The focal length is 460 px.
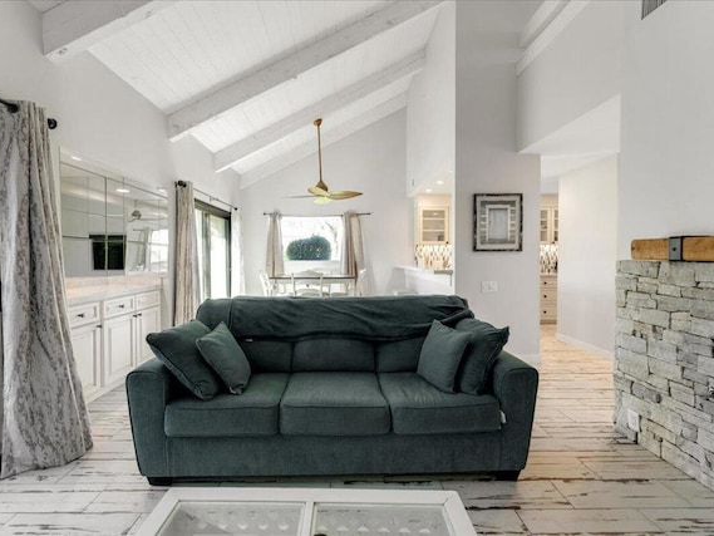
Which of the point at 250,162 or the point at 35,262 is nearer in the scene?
the point at 35,262

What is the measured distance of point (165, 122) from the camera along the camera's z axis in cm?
493

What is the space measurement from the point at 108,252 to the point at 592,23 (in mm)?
4361

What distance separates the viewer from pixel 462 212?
16.4 ft

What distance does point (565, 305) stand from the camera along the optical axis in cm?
640

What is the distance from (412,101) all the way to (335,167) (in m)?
1.86

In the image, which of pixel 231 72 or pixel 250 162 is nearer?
pixel 231 72

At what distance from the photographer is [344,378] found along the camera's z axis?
2.81 m

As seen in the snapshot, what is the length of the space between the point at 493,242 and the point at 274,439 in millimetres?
3437

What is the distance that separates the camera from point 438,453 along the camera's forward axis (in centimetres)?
241

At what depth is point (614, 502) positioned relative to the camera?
231 cm

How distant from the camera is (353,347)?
3063 mm

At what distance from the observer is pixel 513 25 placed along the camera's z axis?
4.96m

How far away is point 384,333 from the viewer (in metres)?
3.08

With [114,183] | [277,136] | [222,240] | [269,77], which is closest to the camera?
[114,183]

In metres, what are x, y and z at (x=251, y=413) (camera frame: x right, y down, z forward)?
(-0.54, 0.74, 2.33)

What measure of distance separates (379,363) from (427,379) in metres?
0.42

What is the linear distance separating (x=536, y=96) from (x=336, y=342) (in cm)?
323

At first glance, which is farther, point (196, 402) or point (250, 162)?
point (250, 162)

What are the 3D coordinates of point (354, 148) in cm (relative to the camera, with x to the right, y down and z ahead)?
(-5, -229, 887)

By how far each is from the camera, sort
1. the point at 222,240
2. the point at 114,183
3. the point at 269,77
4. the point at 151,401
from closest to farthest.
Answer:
the point at 151,401, the point at 114,183, the point at 269,77, the point at 222,240

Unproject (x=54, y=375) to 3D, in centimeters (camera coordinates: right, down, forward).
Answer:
(-177, 63, 264)

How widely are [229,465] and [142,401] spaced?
0.55m
